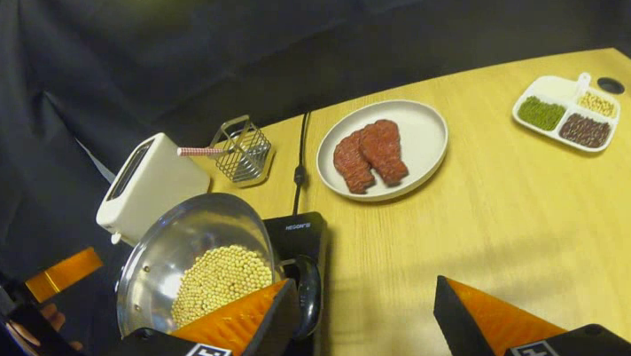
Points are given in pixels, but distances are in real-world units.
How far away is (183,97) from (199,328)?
678 millimetres

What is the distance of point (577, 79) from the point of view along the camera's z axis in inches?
12.60

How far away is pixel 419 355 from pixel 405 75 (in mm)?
551

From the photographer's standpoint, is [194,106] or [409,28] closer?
[409,28]

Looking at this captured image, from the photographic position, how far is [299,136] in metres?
0.570

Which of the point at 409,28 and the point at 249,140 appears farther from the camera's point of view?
the point at 249,140

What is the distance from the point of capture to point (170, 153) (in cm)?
50.2

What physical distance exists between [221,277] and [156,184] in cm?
25.3

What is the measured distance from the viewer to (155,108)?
0.653 m

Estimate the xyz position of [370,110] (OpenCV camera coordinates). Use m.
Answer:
(0.094, -0.135, 0.480)

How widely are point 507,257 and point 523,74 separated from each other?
0.411 meters

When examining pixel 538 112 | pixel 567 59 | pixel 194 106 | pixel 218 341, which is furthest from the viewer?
pixel 194 106

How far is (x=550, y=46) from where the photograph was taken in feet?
1.249

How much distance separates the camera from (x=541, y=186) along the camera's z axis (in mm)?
264

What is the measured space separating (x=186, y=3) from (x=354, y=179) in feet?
1.711

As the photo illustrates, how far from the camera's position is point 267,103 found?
63.5cm

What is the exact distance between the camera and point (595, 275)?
164mm

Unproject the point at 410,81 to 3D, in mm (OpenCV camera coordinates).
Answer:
(194, -231, 538)

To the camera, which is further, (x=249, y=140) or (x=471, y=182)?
(x=249, y=140)

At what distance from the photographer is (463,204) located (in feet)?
1.022

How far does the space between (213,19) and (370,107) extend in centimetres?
38.4

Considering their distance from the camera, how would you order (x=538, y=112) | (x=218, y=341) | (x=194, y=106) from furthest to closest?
1. (x=194, y=106)
2. (x=538, y=112)
3. (x=218, y=341)

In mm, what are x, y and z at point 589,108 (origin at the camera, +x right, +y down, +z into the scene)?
(403, -116, 263)
